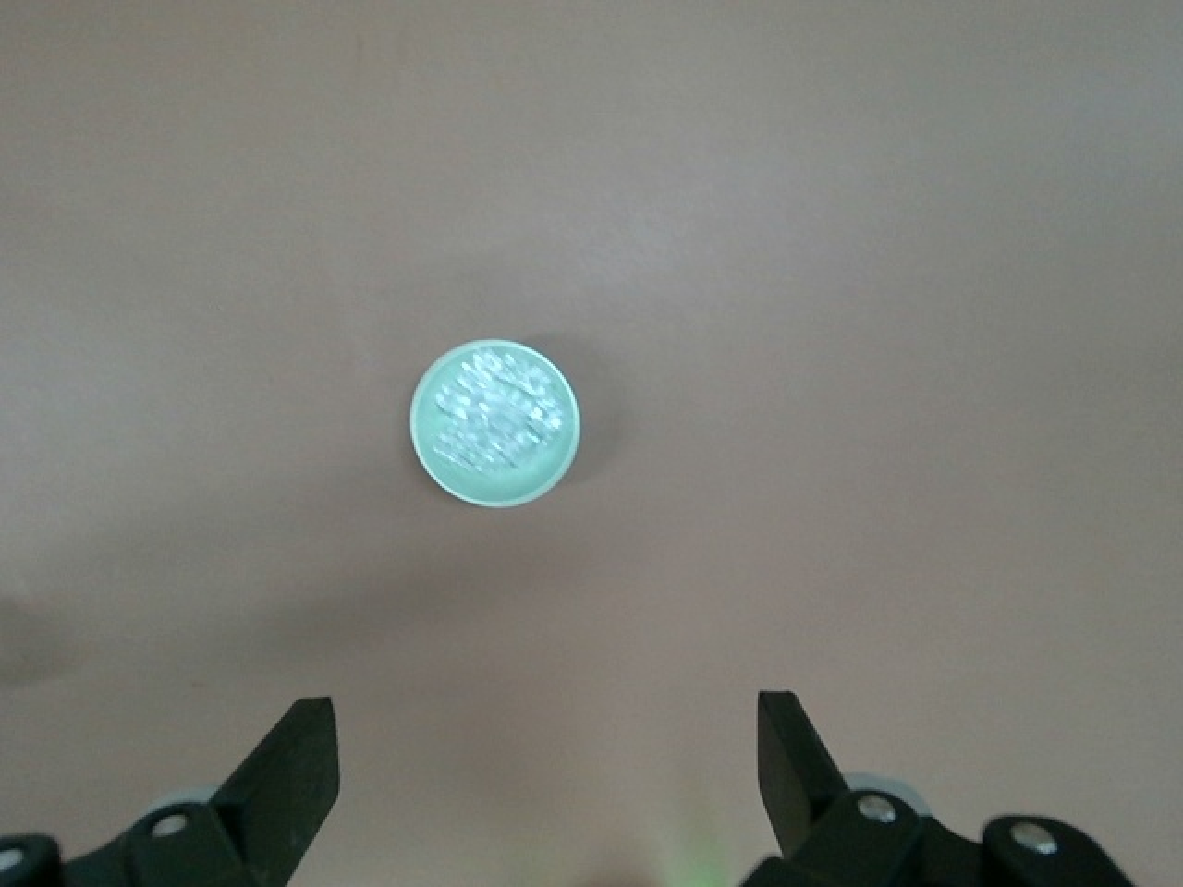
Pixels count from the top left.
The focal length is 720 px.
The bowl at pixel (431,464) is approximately 5.5 inches in width.
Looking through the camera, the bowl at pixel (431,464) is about 23.6 inches away.
